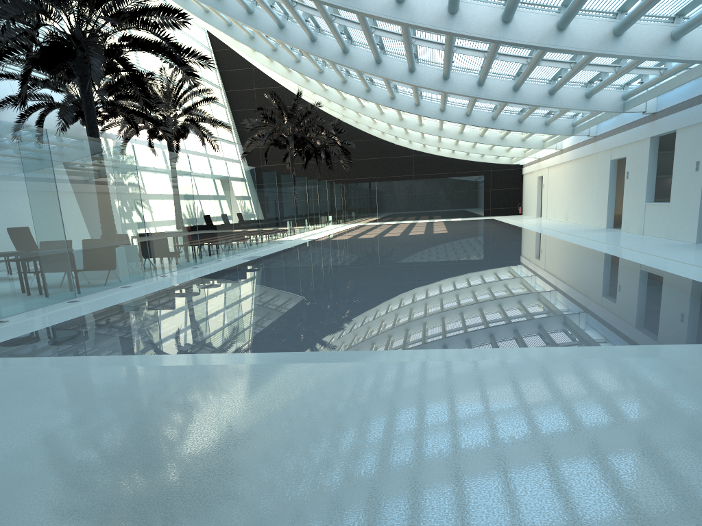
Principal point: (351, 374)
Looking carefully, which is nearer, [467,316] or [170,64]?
[467,316]

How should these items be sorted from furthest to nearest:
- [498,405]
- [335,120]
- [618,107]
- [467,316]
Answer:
[335,120] > [618,107] > [467,316] > [498,405]

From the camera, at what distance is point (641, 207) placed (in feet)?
56.4

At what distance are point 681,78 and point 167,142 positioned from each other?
1838 cm

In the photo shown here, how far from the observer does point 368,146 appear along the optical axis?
133 feet

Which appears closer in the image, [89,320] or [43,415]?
[43,415]

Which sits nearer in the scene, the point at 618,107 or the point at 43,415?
the point at 43,415

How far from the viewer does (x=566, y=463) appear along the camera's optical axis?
2.90 metres

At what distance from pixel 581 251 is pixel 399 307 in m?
7.85

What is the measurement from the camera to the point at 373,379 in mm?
4474

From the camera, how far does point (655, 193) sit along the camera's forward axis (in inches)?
716

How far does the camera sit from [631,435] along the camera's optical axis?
3.18 metres

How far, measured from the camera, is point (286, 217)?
24.4 meters

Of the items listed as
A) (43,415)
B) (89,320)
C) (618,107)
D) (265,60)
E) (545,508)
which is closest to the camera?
(545,508)

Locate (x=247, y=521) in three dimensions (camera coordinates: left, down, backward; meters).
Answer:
(0.44, 0.62, -2.52)

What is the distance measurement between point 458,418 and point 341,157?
40.4 meters

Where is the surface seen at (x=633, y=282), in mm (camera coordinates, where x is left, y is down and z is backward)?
(-4134, -1340, -8737)

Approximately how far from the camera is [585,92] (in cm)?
1602

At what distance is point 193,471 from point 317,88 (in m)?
28.8

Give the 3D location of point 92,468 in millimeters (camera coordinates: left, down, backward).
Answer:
(1363, 495, -3147)

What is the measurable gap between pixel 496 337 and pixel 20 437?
13.5 ft

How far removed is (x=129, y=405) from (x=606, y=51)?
34.4ft

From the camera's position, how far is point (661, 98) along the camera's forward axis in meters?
15.5
